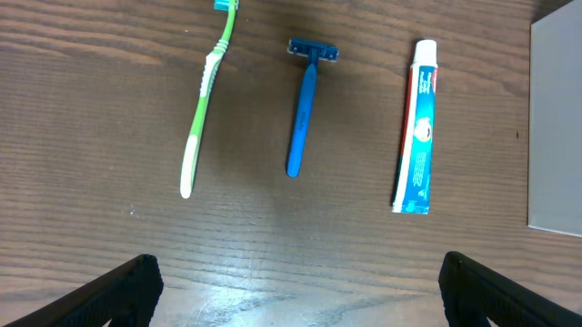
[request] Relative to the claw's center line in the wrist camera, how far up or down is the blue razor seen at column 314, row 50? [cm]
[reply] Shift 5.0 cm up to line up.
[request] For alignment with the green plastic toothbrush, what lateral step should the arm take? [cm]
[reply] 8.1 cm left, more or less.
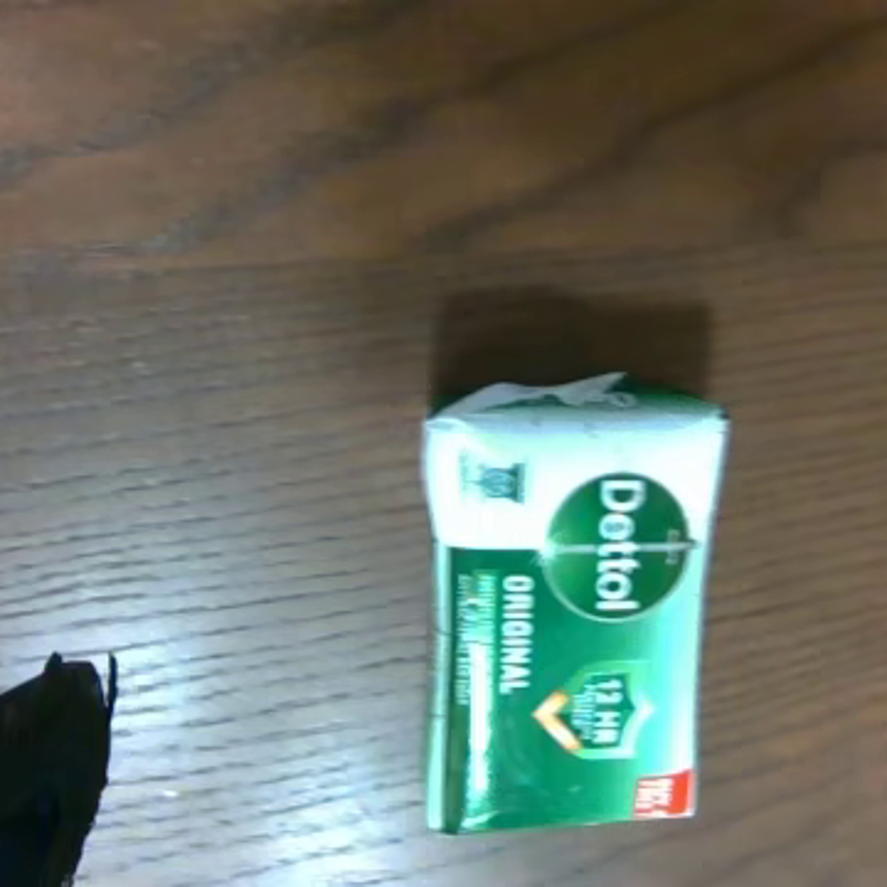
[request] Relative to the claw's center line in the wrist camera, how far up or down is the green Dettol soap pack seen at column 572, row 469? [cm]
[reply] Shift 0.7 cm up to line up.
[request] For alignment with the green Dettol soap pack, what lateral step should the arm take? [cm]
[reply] 1.3 cm right, more or less.
